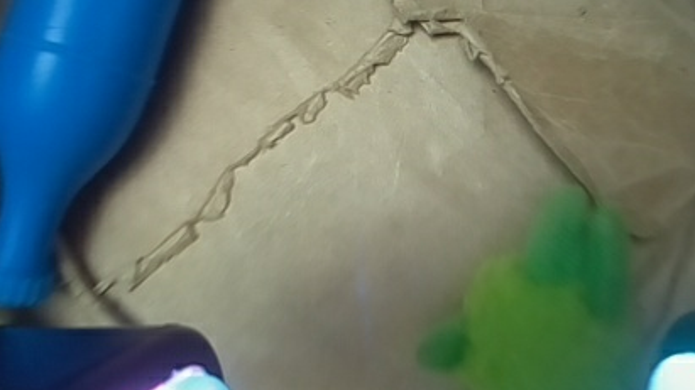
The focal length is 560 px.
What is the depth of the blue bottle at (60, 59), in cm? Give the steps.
Physical span: about 3.1 cm
Edge pixels: (2, 39), (149, 90)
Apparent span = sqrt((149 - 2)^2 + (90 - 39)^2) = 156 px
Distance from the camera = focal length * physical span / apparent span = 560 * 3.1 / 156 = 11.1 cm
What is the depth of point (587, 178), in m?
0.14
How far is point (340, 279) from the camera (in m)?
0.14
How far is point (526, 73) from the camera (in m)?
0.14
